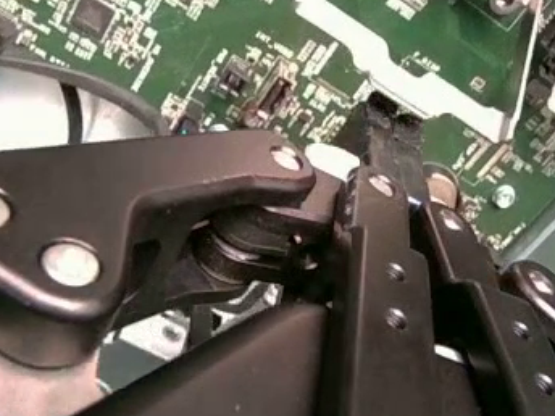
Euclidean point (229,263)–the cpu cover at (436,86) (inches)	4.6
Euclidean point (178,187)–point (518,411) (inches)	2.1
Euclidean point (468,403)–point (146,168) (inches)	2.2
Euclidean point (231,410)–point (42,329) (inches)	0.8
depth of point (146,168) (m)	0.094
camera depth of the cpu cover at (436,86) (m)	0.200
